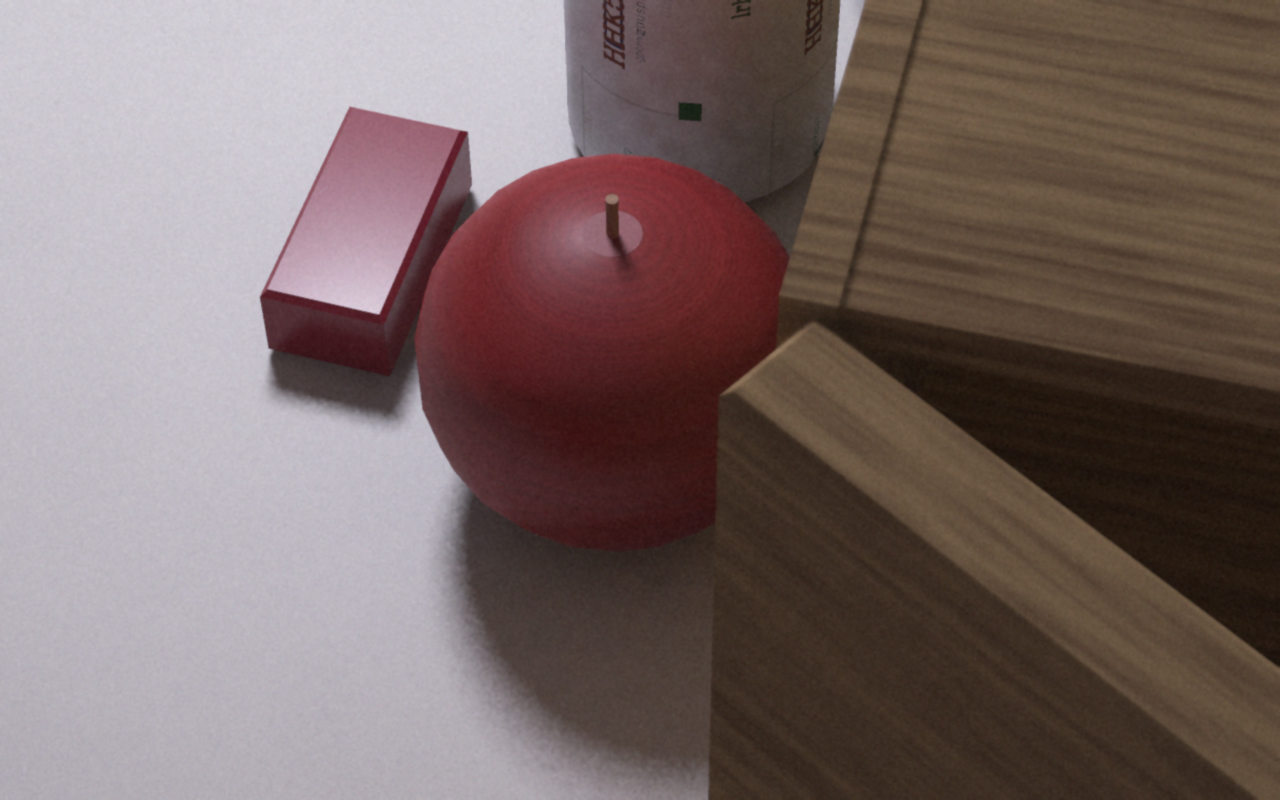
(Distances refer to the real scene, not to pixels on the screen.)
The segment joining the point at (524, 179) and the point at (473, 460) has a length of 2 in.
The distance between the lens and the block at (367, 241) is 25 in.
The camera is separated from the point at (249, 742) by 23 in.
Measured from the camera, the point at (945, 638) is 11 in away.
